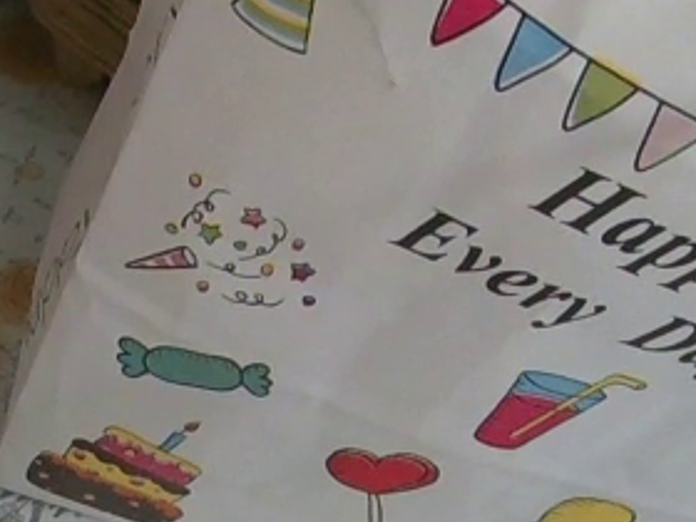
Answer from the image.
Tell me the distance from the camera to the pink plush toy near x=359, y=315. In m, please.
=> No pink plush toy visible
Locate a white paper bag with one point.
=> x=580, y=63
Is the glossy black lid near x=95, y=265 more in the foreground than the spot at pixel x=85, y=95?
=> Not in the image
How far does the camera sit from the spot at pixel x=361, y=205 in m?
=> 0.201 m
